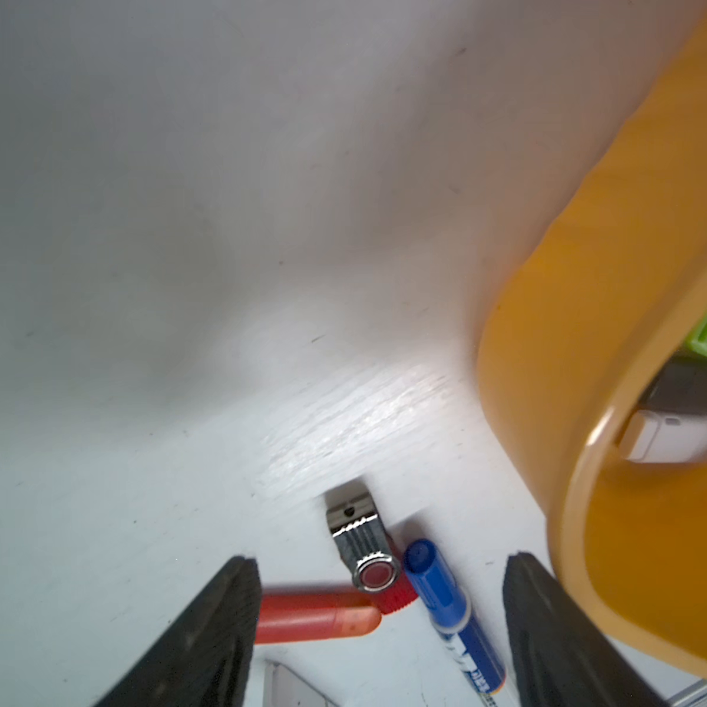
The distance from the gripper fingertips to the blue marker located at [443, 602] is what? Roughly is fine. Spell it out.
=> seven centimetres
